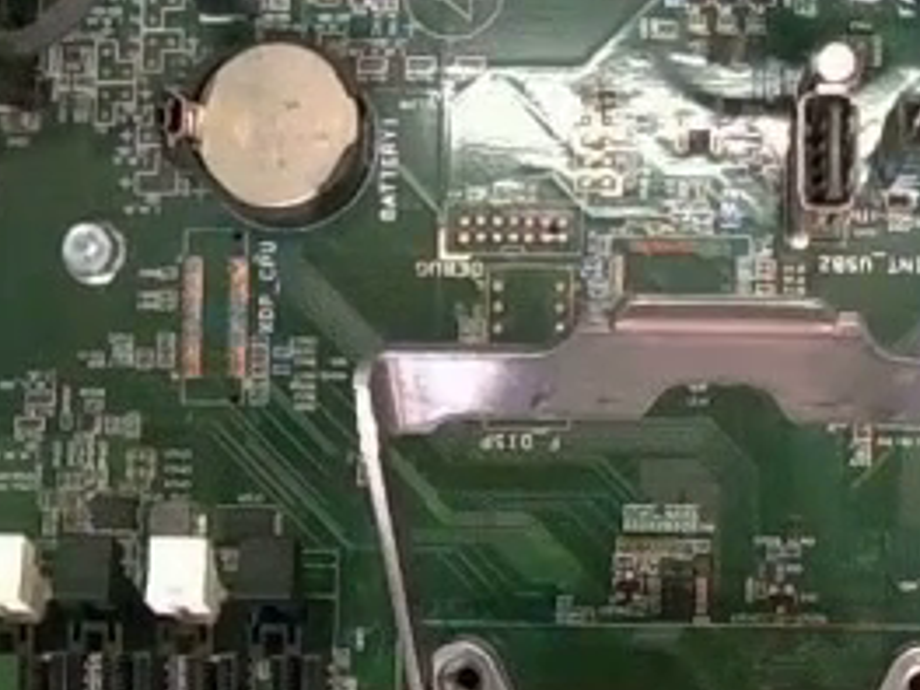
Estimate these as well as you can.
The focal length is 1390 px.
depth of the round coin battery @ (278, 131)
roughly 164 millimetres
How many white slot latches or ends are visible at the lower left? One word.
Two
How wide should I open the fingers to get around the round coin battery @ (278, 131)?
roughly 23 millimetres
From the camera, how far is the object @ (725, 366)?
roughly 166 millimetres
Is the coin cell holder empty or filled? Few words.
Filled, cell in place
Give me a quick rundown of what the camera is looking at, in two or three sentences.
It's a view down onto a green circuit board with white printed labels, traces and small components. A round silver coin cell sits at the upper left, and a shiny metal bracket runs across the right half with a thin metal rod or edge going down from its left end. Black and white slot ends line the lower left, and an upright USB-type port is at the upper right.
